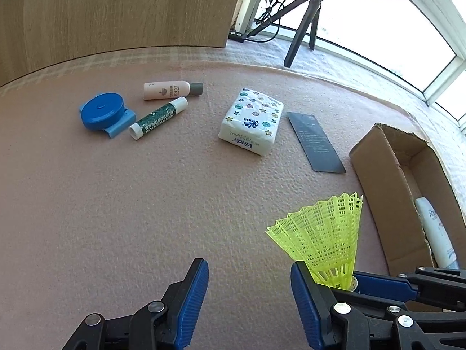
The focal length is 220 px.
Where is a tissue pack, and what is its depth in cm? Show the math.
Position in the image: (253, 121)
Endpoints: (228, 110), (277, 131)
Size in the image = sqrt((277 - 228)**2 + (131 - 110)**2) = 53 px
Real size ~ 5.2 cm
Depth = focal length * real size / size in the image = 220 * 5.2 / 53 = 21.6 cm
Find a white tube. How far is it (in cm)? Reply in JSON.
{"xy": [436, 227], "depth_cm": 23.8}
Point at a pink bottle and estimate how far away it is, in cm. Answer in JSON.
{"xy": [172, 90], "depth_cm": 21.5}
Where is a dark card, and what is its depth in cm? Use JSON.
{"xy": [316, 142], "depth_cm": 26.2}
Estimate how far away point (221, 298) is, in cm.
15.7
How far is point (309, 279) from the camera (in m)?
0.10
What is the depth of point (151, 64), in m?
0.25
